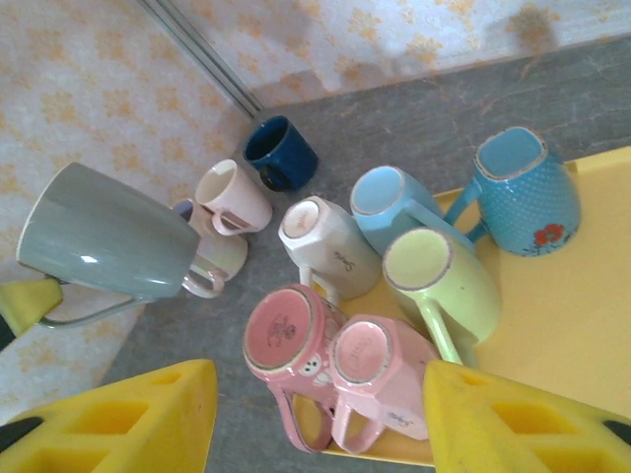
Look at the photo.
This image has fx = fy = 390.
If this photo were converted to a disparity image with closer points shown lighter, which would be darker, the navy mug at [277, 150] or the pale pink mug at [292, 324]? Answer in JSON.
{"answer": "the navy mug"}

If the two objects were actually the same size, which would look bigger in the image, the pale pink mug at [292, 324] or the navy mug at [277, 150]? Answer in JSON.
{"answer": "the pale pink mug"}

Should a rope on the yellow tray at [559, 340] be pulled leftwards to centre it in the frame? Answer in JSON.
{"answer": "yes"}

